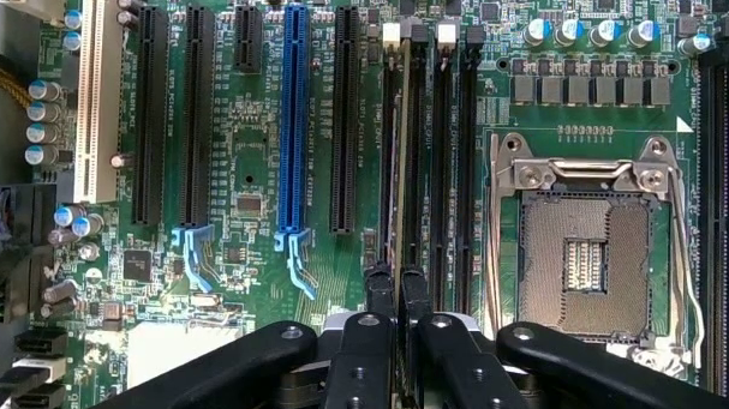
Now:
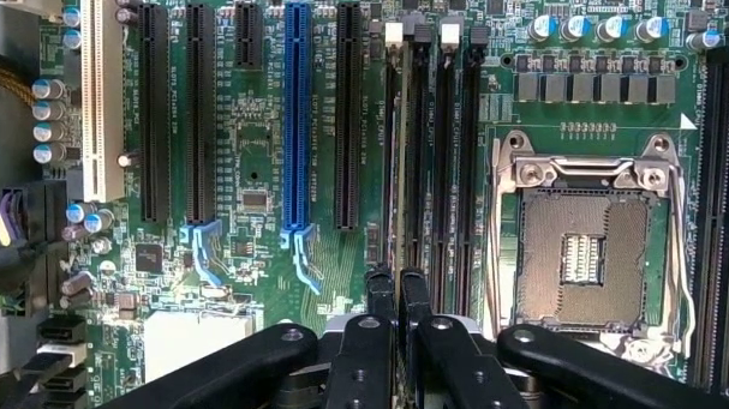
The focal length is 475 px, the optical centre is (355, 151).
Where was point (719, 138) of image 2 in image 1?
[716, 141]
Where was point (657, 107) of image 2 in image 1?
[653, 110]
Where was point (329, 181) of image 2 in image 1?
[325, 185]
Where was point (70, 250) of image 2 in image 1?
[55, 256]
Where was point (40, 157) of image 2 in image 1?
[31, 158]
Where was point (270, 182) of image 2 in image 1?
[266, 186]
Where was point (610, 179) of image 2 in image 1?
[610, 181]
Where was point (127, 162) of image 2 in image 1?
[120, 163]
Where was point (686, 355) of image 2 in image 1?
[697, 367]
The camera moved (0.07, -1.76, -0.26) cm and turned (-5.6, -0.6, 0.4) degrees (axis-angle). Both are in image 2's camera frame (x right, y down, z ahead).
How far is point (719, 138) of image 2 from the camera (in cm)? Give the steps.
Match in image 1: (716, 141)
Lens distortion: small
Without the rotation = (716, 141) rotated by (5.6, 0.6, -0.4) degrees = (726, 91)
Shift in y = 91 - 138 = -47 px
Pixels from centre = 91 - 151 = -60 px
Depth = (focal length * move down - pixels from centre * move ahead) / shift = (475 * (-1.76) - (-60) * (-0.26)) / (-47) = (-836 - 15.6) / (-47) = -851.6 / (-47) = 18.1 cm
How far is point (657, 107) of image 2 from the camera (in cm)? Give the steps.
Match in image 1: (653, 110)
Lens distortion: small
Without the rotation = (653, 110) rotated by (5.6, 0.6, -0.4) degrees = (664, 60)
Shift in y = 60 - 107 = -47 px
Pixels from centre = 60 - 151 = -91 px
Depth = (focal length * move down - pixels from centre * move ahead) / shift = (475 * (-1.76) - (-91) * (-0.26)) / (-47) = (-836 - 23.66) / (-47) = -859.66 / (-47) = 18.3 cm
